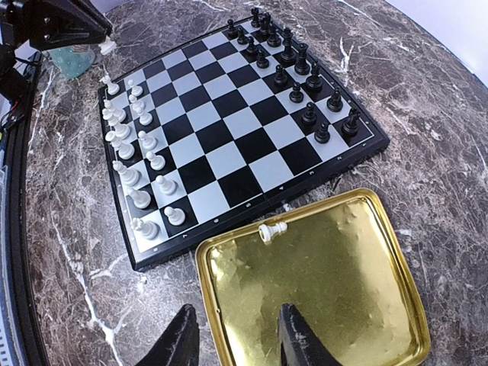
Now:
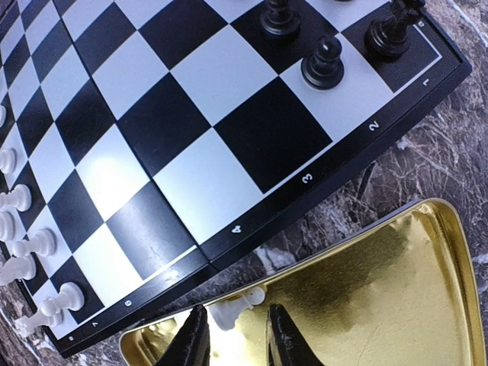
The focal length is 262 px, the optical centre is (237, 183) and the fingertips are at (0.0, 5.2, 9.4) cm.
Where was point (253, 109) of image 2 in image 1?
[294, 146]
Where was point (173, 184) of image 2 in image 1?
[257, 168]
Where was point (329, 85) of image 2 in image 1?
[324, 141]
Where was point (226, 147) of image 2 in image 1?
[282, 158]
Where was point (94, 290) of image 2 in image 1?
[194, 214]
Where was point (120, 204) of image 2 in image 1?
[227, 173]
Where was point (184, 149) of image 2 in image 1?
[264, 156]
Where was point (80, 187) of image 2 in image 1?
[205, 163]
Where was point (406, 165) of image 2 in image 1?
[356, 180]
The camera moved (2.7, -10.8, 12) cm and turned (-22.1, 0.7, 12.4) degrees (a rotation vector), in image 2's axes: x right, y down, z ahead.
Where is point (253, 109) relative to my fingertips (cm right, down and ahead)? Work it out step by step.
Same point in image 1: (294, 146)
Lens distortion: small
With the camera's turn undone = (294, 146) rotated by (22.1, -0.7, -12.4) degrees = (276, 18)
Parallax in y = 18 - 109 = -91 px
Pixels from centre = 18 - 183 = -165 px
Depth = (focal length · move down - pixels from centre · move ahead) / parallax = (262 · (-10.8) - (-165) · 12) / (-91) = (-2829.6 - (-1980)) / (-91) = -849.6 / (-91) = 9.3 cm
Right of the camera = (x - centre x) · depth / focal length = (253 - 237) · 9.3 / 262 = 0.6 cm
Down from the camera = (y - centre y) · depth / focal length = (109 - 183) · 9.3 / 262 = -2.6 cm
From the fingertips = (right, down, depth) - fingertips = (0.6, -2.6, 9.3) - (0.0, 5.2, 9.4) = (0.6, -7.8, -0.1) cm
Would the fingertips close on that exact spot? no
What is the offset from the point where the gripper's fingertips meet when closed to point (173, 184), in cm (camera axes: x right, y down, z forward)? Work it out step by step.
Same point in image 1: (257, 168)
Lens distortion: small
With the camera's turn undone = (257, 168) rotated by (22.1, -0.7, -12.4) degrees = (240, 55)
Parallax in y = 55 - 184 = -129 px
Pixels from centre = 55 - 183 = -128 px
Depth = (focal length · move down - pixels from centre · move ahead) / parallax = (262 · (-10.8) - (-128) · 12) / (-129) = (-2829.6 - (-1536)) / (-129) = -1293.6 / (-129) = 10.0 cm
Right of the camera = (x - centre x) · depth / focal length = (173 - 237) · 10.0 / 262 = -2.4 cm
Down from the camera = (y - centre y) · depth / focal length = (184 - 183) · 10.0 / 262 = 0.0 cm
From the fingertips = (right, down, depth) - fingertips = (-2.4, 0.0, 10.0) - (0.0, 5.2, 9.4) = (-2.4, -5.2, 0.6) cm
Would the fingertips close on that exact spot? no
